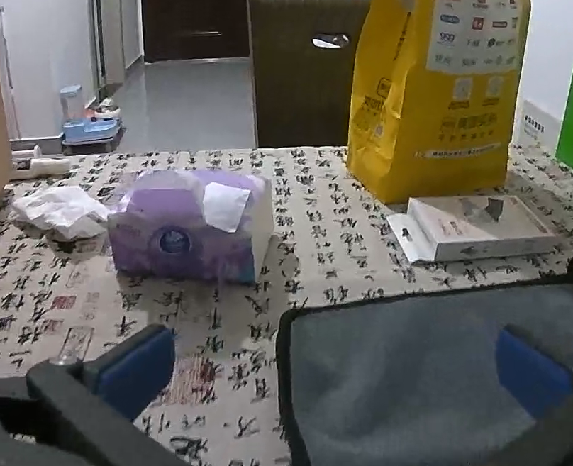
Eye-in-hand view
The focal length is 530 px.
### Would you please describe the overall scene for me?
A table covered with a pale cloth printed with dark characters holds a purple tissue pack, a crumpled white tissue, a tall yellow bag and a flat whitish box. A dark grey mat with a black border lies at the front right, and two blue-padded gripper fingers reach in from the lower edges. Behind the table are a grey floor and a dark brown panel.

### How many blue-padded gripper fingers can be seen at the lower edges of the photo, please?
Two gripper fingers

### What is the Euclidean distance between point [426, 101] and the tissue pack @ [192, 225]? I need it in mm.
272 mm

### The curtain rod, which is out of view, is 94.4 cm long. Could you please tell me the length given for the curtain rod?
94.4 cm

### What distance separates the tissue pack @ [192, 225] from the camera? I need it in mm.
436 mm

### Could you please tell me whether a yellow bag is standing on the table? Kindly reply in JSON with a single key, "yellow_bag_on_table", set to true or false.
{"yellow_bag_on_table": true}

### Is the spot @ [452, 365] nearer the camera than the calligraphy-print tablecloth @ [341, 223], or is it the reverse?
the spot @ [452, 365]

